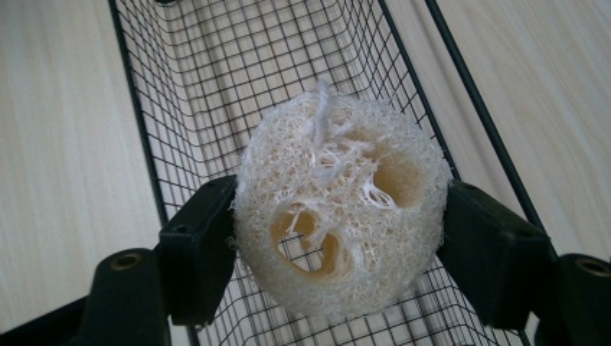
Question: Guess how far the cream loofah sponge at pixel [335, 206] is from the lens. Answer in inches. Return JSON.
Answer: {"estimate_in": 2.8}

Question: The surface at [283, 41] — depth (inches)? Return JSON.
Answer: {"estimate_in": 10.1}

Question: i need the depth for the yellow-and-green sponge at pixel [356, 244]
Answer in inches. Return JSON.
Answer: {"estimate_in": null}

